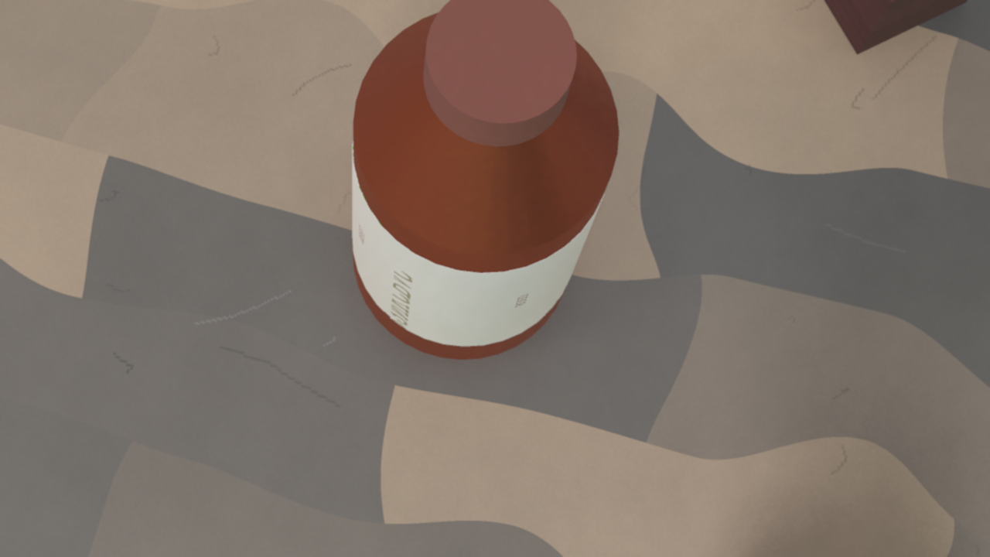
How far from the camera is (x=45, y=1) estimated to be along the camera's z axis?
51.0cm

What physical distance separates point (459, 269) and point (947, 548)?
6.43 inches

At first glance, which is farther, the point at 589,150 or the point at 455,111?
the point at 589,150

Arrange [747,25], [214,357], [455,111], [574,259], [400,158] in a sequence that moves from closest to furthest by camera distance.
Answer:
1. [455,111]
2. [400,158]
3. [574,259]
4. [214,357]
5. [747,25]

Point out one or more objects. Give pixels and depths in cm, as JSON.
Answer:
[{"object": "bottle", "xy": [477, 174], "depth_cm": 38.4}]

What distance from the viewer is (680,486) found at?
48.5 cm

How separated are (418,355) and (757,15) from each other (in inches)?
5.44

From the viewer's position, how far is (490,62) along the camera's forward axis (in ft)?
1.204

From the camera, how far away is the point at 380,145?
0.396m

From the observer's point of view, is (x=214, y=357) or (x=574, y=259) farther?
(x=214, y=357)

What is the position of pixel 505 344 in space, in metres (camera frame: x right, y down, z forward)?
(0.003, 0.017, 0.483)

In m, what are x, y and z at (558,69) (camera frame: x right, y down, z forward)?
(0.013, -0.041, 0.368)

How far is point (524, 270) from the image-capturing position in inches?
16.36

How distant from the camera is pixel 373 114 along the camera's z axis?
399mm

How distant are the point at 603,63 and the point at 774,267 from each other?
74 millimetres

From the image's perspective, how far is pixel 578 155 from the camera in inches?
15.48

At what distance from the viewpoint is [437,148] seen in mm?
384

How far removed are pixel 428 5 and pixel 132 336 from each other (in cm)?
12.3
